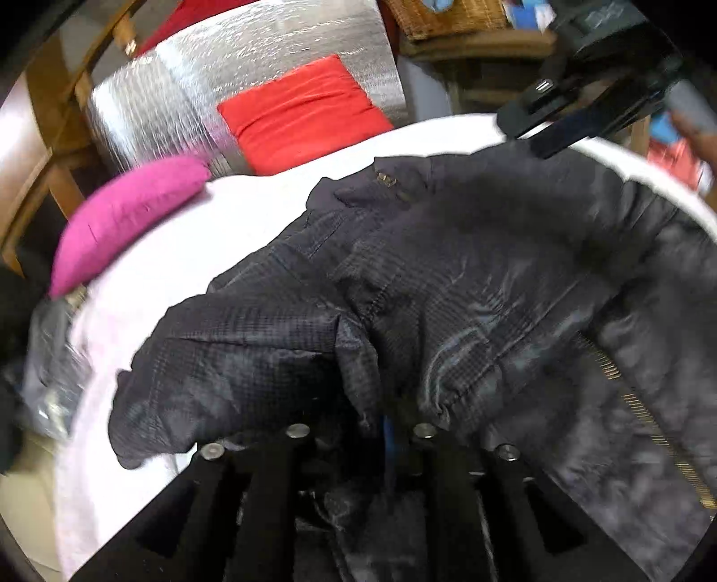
Prompt: How much larger is the depth of point (x=479, y=95) than that of the dark jacket seen at (x=448, y=278)?
Response: With the dark jacket seen at (x=448, y=278) set to zero depth, point (x=479, y=95) sits at 22.3 in.

Prompt: what depth is point (x=330, y=372) at
Response: The range from the camera to point (x=330, y=372) is 4.8 in.

Prompt: what is distance of the white bed cover seen at (x=179, y=251) to the camera
Response: The white bed cover seen at (x=179, y=251) is at a depth of 15.2 in.

Prompt: Range to point (x=574, y=315)?
Response: Point (x=574, y=315) sits 4.5 in from the camera.

Prompt: Which is at a greater distance from the camera, point (x=328, y=104) or point (x=559, y=403)?
Response: Between point (x=328, y=104) and point (x=559, y=403), the object deeper in the scene is point (x=328, y=104).

Prompt: Which sits closer to the camera, point (x=270, y=156) or point (x=525, y=331), in this frame?
Response: The nearer to the camera, of point (x=270, y=156) and point (x=525, y=331), is point (x=525, y=331).

Prompt: How much is the distance from the dark jacket seen at (x=448, y=278) to the white bed cover seen at (x=179, y=251)?
Response: A straight line from the dark jacket seen at (x=448, y=278) to the white bed cover seen at (x=179, y=251) would be 16.7 in long.

Prompt: how far point (x=270, y=156) from point (x=479, y=95)
Response: The distance separating point (x=270, y=156) and point (x=479, y=95) is roughly 31.6 in.

